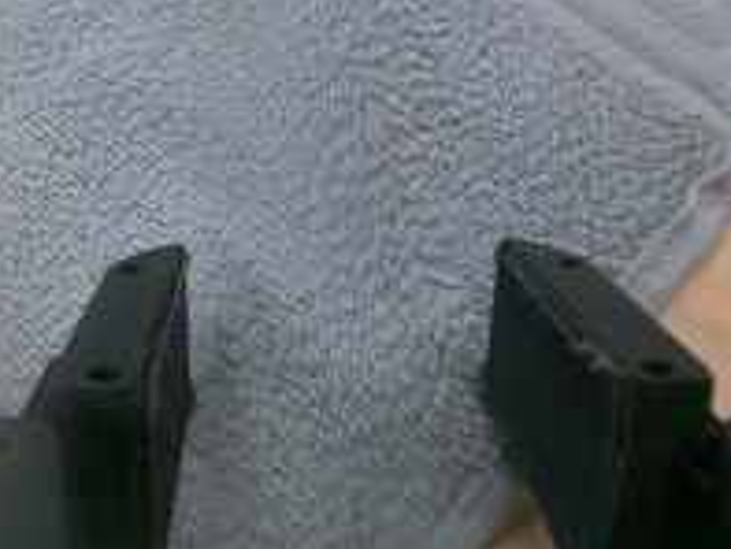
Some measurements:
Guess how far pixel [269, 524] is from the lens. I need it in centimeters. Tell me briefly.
Along the camera's viewing axis, pixel [269, 524] is 9.6cm out.

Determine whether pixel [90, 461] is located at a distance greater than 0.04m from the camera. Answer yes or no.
Yes

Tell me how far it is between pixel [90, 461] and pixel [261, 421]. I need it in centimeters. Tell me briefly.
The real-world distance between pixel [90, 461] and pixel [261, 421] is approximately 3.4cm.

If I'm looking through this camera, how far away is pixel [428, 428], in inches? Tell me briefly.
Looking through the camera, pixel [428, 428] is about 3.9in away.

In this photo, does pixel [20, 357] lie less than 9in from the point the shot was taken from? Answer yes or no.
Yes

